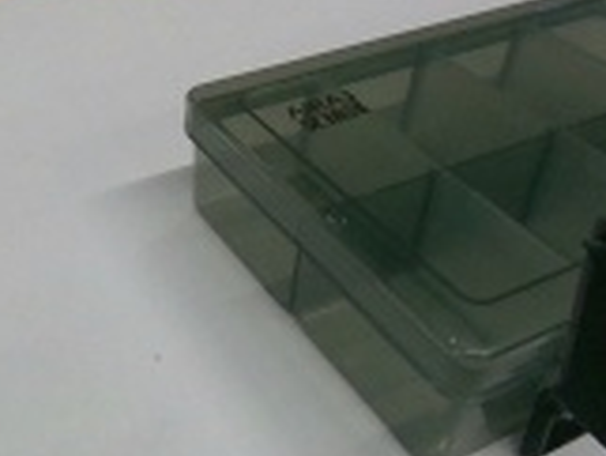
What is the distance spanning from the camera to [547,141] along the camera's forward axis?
0.284m

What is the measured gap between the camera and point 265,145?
257 mm

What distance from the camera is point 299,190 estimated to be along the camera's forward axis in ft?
0.800

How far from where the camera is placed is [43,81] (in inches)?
14.00

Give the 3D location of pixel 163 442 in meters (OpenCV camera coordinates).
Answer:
(-0.038, 0.058, 0.219)

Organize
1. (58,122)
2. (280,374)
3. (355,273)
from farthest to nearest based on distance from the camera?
(58,122), (280,374), (355,273)

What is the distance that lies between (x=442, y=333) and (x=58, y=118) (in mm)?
200

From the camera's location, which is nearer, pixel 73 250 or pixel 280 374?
pixel 280 374

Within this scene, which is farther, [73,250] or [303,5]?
[303,5]

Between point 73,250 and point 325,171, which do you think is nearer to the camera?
point 325,171

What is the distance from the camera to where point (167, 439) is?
220mm

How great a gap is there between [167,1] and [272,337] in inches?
9.47

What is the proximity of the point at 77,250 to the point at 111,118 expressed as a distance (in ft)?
0.277

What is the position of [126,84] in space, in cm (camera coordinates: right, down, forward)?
(-7.9, -6.4, 36.0)

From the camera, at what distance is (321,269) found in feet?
0.750

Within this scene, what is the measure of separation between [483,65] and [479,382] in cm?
18.1

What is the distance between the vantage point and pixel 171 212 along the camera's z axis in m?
0.294

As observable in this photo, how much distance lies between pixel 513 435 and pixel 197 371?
0.285 feet

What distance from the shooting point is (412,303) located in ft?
0.691

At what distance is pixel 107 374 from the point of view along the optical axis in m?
0.234

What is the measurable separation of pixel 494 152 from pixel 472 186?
0.041ft

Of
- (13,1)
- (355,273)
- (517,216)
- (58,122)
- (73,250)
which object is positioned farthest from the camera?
(13,1)

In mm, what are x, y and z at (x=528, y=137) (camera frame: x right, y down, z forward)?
(70, -29, 284)
